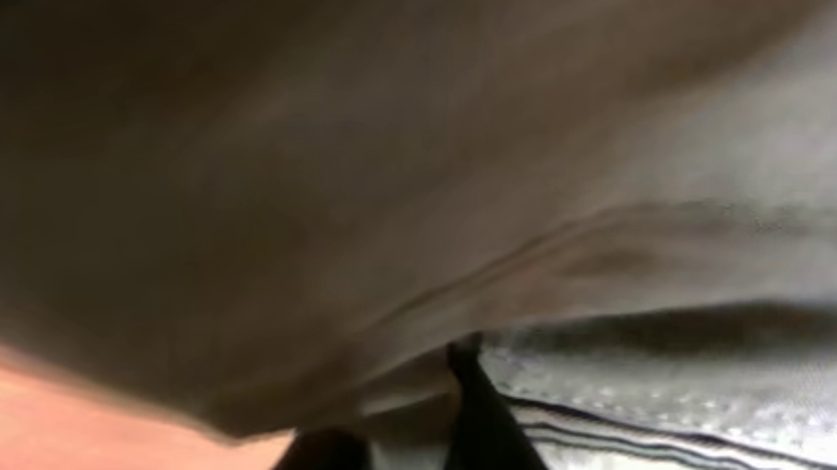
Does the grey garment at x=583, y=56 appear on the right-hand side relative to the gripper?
Yes.
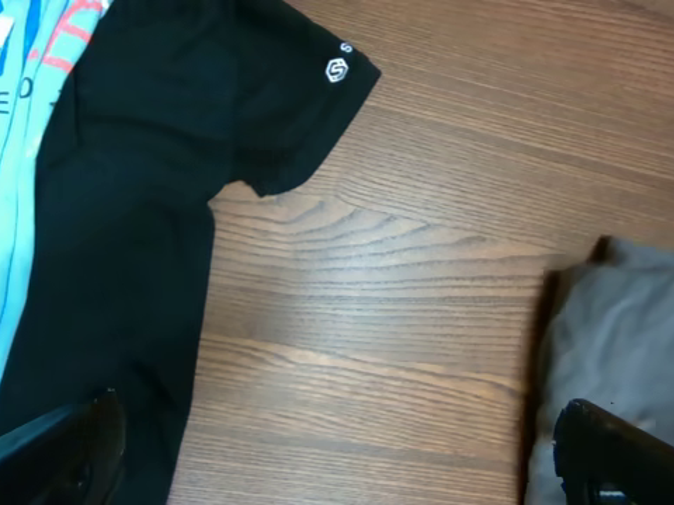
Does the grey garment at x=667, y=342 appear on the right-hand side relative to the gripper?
Yes.
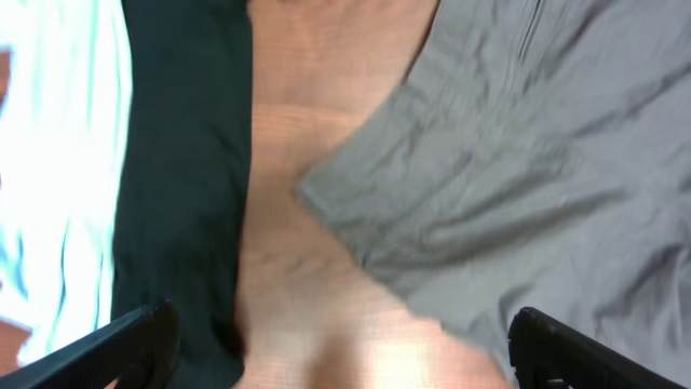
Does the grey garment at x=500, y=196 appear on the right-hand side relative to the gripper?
Yes.
